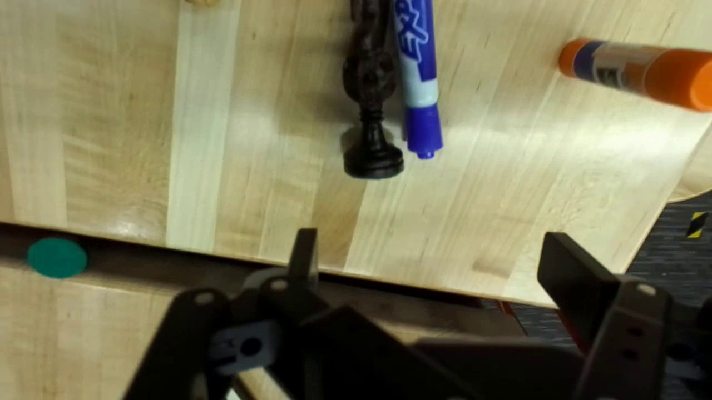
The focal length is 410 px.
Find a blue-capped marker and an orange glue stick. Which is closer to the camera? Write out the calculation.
Blue-capped marker: at (420, 83), depth: about 19.0 cm
Orange glue stick: at (633, 71), depth: about 15.8 cm
Comparison: 15.8 < 19.0
Closer to the camera: orange glue stick
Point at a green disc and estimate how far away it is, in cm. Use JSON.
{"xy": [56, 257], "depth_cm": 22.6}
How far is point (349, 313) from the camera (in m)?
0.09
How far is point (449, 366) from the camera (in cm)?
8.4
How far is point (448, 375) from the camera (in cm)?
7.4
